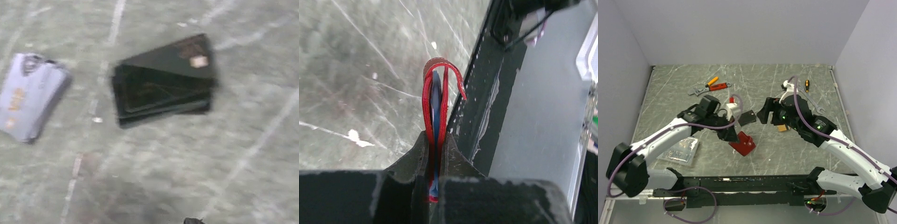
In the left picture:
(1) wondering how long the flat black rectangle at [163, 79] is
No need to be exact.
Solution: 98 millimetres
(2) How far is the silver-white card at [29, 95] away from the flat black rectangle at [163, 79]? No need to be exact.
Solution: 146 millimetres
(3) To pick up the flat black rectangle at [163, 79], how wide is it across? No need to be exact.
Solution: 64 millimetres
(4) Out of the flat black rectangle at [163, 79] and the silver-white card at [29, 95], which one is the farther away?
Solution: The silver-white card
